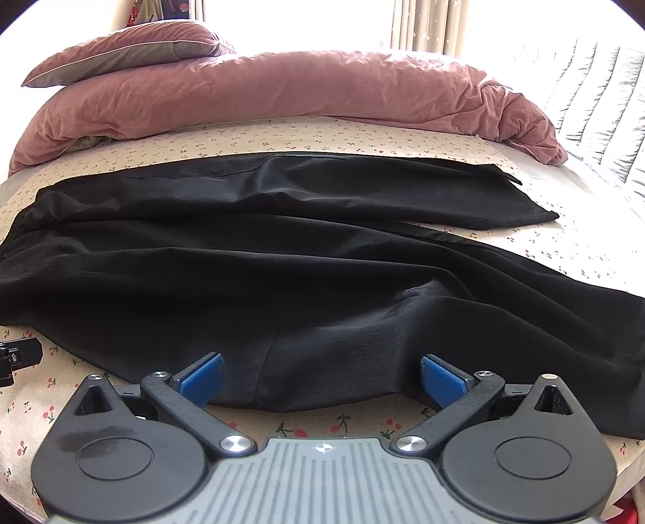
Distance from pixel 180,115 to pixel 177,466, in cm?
72.0 centimeters
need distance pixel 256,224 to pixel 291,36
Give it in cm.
243.3 centimeters
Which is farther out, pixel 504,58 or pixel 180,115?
Pixel 504,58
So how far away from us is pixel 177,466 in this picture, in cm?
4.0 centimeters
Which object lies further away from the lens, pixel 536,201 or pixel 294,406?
Pixel 536,201
